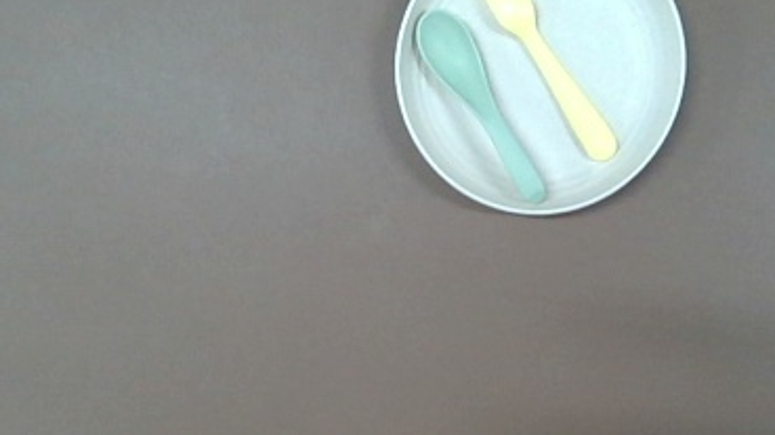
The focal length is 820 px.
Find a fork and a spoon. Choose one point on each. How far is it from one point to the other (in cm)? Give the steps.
Fork: at (509, 3), depth ≈ 56.4 cm
Spoon: at (448, 47), depth ≈ 57.2 cm
Gap across the image ≈ 5.1 cm
Depth gap = 57.2 − 56.4 = 0.8 cm
Distance = √(gap across the image² + depth gap²) = √(5.1² + 0.8²) = 5.2 cm
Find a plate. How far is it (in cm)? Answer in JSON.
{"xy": [608, 9], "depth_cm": 57.0}
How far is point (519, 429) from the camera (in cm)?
62.5
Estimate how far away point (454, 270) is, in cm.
60.6
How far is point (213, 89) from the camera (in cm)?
58.9
